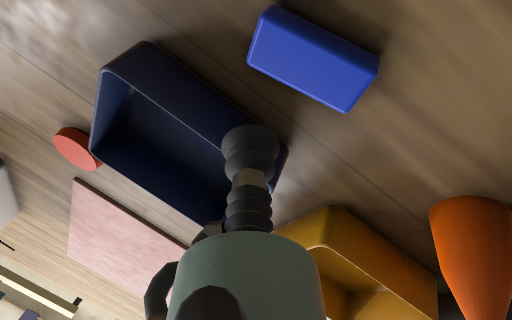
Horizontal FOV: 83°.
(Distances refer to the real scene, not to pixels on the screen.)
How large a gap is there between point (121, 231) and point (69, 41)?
35.5 cm

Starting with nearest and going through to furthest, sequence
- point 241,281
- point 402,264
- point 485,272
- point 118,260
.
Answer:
point 241,281 → point 485,272 → point 402,264 → point 118,260

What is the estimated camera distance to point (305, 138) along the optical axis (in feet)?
0.726

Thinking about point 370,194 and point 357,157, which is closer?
point 357,157

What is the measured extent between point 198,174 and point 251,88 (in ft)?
0.425

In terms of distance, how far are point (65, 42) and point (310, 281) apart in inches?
10.80

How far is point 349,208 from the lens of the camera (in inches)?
10.22

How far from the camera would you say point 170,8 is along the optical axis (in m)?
0.186

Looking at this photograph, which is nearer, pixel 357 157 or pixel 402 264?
pixel 357 157

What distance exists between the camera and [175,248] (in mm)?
468

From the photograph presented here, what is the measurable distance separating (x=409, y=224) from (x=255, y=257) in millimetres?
225

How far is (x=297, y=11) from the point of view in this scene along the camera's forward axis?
160mm

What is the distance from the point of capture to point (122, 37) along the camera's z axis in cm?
21.7

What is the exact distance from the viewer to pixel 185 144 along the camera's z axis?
27.5 centimetres

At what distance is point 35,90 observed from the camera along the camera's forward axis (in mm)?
308

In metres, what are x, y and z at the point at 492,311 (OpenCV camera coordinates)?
(0.134, 0.086, 0.165)

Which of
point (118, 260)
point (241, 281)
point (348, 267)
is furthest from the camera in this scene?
point (118, 260)

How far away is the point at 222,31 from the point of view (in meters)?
0.184

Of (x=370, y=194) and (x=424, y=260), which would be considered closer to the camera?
(x=370, y=194)

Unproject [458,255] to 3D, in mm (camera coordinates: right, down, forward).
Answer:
(129, 61, 186)

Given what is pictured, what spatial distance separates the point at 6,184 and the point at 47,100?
336mm

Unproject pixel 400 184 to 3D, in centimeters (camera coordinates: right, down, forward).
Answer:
(10.9, 1.8, 21.9)

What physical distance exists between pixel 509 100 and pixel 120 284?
0.949 meters
